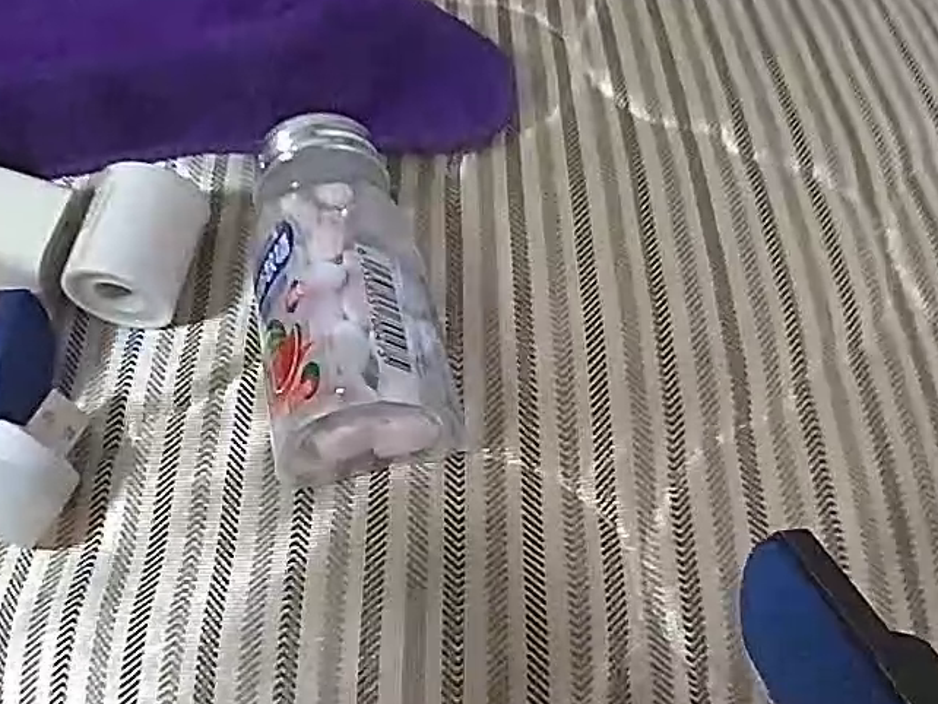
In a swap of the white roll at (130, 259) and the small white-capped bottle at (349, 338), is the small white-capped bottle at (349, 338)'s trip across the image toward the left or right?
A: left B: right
A

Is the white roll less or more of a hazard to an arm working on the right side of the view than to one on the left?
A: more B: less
B

